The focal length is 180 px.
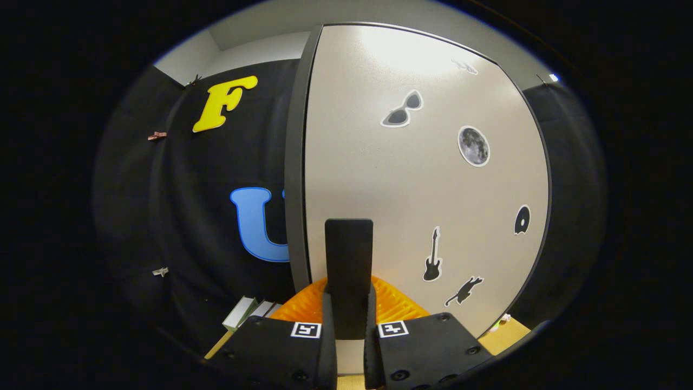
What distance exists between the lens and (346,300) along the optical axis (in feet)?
0.350

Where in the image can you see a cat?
(464, 291)

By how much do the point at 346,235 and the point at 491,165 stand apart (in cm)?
18.2

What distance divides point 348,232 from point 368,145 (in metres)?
0.086

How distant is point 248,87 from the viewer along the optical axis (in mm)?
524

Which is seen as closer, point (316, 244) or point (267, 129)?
point (316, 244)

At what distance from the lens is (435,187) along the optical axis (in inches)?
5.83

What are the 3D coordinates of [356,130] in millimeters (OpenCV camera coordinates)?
(6, -70, 141)

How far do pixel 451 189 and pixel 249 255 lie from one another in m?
0.651

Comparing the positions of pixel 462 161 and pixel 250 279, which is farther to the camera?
pixel 250 279

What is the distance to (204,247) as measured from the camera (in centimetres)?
48.9

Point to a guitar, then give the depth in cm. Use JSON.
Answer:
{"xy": [433, 255], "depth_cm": 15.4}

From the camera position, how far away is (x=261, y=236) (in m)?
0.548

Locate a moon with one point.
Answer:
[473,145]

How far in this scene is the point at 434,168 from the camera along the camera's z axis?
0.481 feet

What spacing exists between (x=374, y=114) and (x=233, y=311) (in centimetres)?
51.2

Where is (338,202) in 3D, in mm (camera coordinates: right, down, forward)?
(-9, 1, 145)

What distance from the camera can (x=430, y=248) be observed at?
0.153m

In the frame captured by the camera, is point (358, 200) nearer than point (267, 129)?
Yes

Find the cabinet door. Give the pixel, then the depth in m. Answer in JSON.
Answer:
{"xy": [423, 178], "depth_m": 0.147}

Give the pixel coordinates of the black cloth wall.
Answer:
(189, 217)

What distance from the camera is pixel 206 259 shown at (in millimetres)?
490

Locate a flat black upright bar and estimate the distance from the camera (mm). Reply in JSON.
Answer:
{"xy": [350, 270], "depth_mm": 107}
